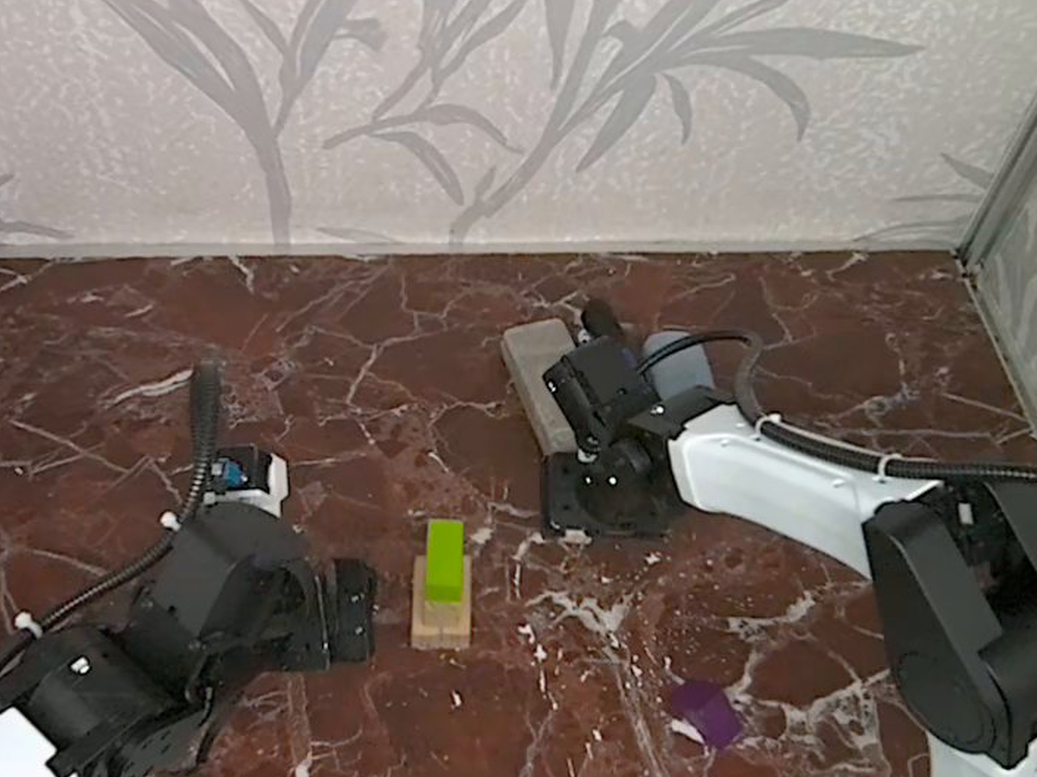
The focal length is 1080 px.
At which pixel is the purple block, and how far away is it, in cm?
(703, 702), 88.9 cm
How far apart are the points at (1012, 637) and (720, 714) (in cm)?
39.9
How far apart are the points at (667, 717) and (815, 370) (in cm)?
43.1
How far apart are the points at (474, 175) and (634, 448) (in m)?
0.545
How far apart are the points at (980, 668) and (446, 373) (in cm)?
67.9
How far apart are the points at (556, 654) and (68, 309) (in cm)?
64.5
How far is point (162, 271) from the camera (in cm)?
123.0
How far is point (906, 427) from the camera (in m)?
1.095
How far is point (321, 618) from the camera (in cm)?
68.6
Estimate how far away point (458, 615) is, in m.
0.916
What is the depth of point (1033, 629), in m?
0.531
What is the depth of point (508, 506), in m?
1.028
